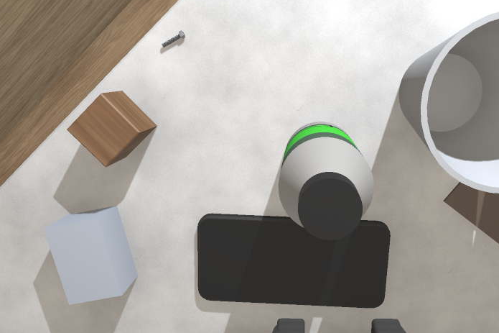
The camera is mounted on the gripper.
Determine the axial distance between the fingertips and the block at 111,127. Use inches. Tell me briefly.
7.2 inches or so.
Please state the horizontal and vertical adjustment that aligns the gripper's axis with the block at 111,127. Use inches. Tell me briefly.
5.2 inches to the left and 0.7 inches up.
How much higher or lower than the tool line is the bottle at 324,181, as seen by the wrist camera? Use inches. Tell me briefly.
Go 0.4 inches up.
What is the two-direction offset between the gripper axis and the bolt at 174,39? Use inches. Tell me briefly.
Move 3.8 inches to the left and 2.9 inches up.
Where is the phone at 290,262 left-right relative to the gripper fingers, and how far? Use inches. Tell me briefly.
From here, 0.6 inches to the left.
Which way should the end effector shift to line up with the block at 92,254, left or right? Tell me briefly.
The answer is left.
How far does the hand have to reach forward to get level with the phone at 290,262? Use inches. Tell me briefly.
Roughly 8.0 inches ahead of the tips.
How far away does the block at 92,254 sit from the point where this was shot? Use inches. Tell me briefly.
It's 12.0 inches away.
